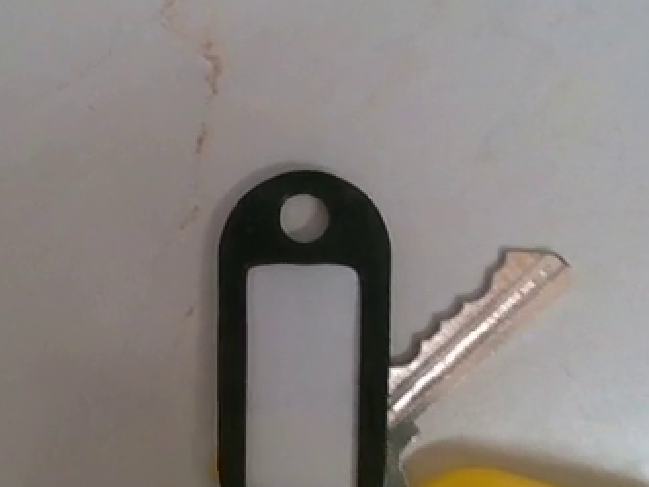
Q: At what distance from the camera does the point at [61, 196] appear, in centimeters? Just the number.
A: 9.6
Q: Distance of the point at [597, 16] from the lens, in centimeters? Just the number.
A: 10.4
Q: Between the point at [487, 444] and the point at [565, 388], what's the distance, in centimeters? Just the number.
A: 1.3
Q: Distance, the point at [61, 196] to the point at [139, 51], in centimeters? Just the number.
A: 2.1
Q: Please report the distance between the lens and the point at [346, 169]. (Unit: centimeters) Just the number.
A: 10.1
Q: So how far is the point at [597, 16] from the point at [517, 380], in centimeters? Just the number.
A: 4.7
